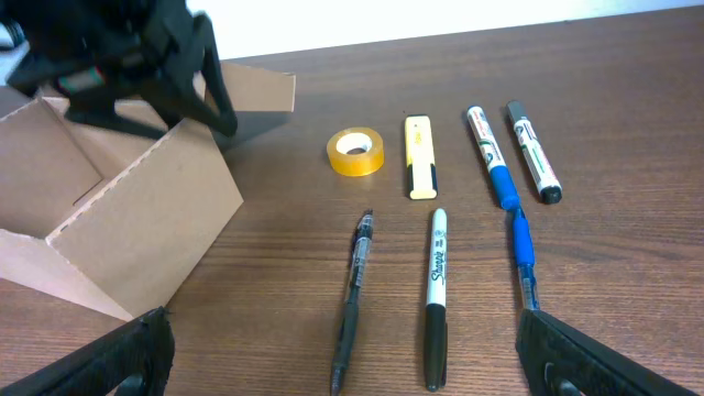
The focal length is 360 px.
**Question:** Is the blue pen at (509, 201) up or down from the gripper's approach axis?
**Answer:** Down

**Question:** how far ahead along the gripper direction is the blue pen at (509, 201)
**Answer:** 0.182 meters

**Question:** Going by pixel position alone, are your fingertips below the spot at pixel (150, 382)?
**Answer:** No

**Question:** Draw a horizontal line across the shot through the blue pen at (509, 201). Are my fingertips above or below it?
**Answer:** Below

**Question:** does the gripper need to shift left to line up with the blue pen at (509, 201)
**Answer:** No

